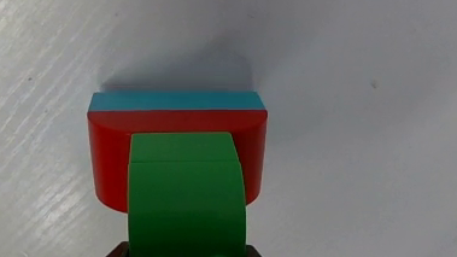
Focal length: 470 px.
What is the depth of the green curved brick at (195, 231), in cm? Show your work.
Real span ≈ 3.1 cm
Edges: (129, 233), (245, 230)
Apparent span = sqrt((245 - 129)^2 + (233 - 230)^2) = 116 px
Distance = focal length * real span / apparent span = 470 * 3.1 / 116 = 12.6 cm
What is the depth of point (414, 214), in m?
0.233
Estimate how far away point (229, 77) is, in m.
0.186
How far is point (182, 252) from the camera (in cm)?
12.7
